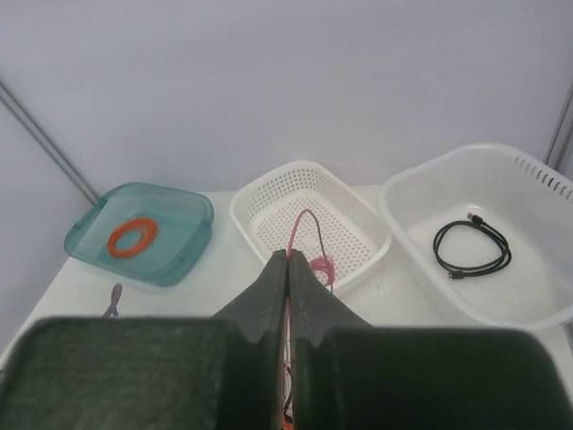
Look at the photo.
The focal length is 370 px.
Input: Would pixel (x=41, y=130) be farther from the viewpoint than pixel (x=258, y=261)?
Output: Yes.
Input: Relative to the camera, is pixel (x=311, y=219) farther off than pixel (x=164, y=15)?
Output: Yes.
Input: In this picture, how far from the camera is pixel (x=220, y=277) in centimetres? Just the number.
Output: 80.5
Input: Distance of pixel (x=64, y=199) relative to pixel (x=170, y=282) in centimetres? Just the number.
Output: 48.4
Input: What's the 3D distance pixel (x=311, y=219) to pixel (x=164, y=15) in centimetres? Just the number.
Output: 50.8
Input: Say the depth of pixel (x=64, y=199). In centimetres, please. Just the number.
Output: 103.1
